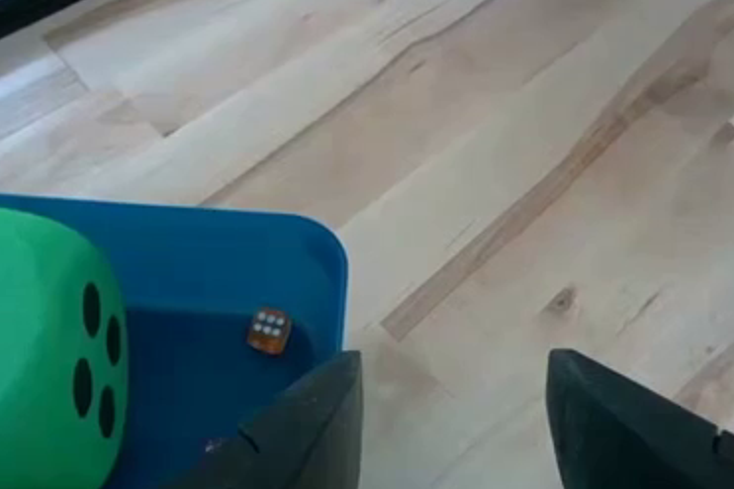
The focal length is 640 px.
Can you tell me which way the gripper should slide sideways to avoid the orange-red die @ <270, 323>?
Right.
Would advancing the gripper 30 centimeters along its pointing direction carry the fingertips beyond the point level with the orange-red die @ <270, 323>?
Yes.
